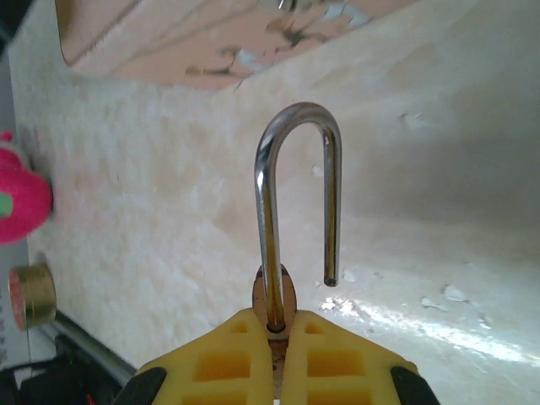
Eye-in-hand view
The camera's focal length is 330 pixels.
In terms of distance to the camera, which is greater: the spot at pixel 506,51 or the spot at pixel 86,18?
spot at pixel 86,18
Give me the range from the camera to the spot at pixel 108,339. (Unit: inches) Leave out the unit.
15.0
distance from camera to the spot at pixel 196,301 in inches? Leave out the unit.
10.1
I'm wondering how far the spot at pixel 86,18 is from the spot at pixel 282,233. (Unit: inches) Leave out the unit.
5.4
